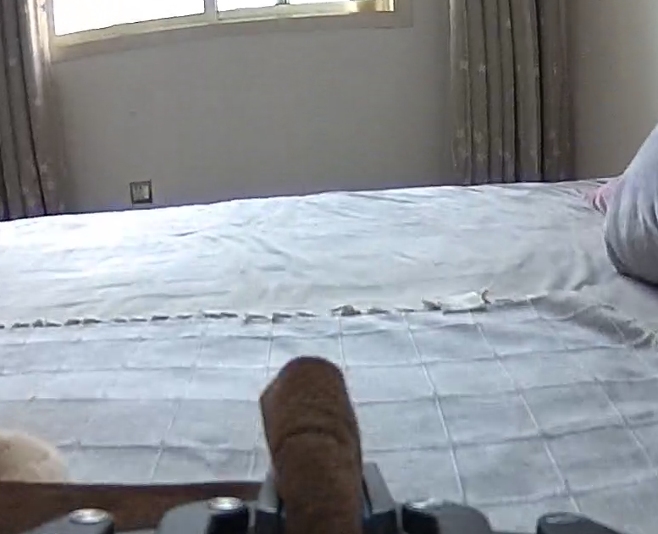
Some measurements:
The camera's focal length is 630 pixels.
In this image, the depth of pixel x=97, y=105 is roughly 228 centimeters.
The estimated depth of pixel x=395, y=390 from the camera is 52 centimeters.
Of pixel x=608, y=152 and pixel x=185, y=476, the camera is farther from pixel x=608, y=152.
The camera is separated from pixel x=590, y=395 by 49 centimeters.
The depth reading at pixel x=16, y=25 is 208 centimeters.
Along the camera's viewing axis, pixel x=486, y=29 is 207 centimeters out.
